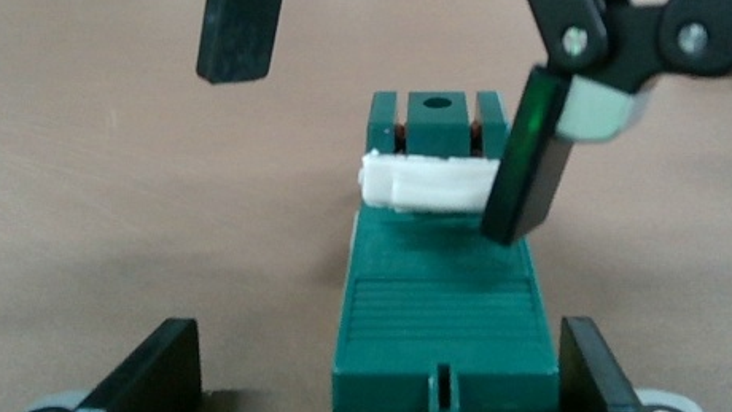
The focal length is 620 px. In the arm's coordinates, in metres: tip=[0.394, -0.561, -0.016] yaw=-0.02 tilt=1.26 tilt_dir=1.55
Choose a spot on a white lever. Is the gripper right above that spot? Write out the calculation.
White lever: pixel (424, 185)
Going straight down, the gripper lands at: (381, 352)
Error right in the picture ≈ 0.012 m
Error up in the picture ≈ 0.003 m
Picture right, in the arm's axes = (cos(yaw), sin(yaw)) = (cos(-0.02), sin(-0.02)) = (1.000, -0.020)
Picture up, in the arm's axes = (-sin(yaw), cos(yaw)) = (0.020, 1.000)
Move = error right · picture right + error up · picture up = 0.012 · (1.000, -0.020) + 0.003 · (0.020, 1.000) = (0.012, 0.003) m
New position = tip + move = (0.394, -0.561) + (0.012, 0.003) = (0.406, -0.558) m
Distance to move = √(0.012² + 0.003²) = 0.012 m
Lined up (within 0.02 m)? 0.012 < 0.02, so yes
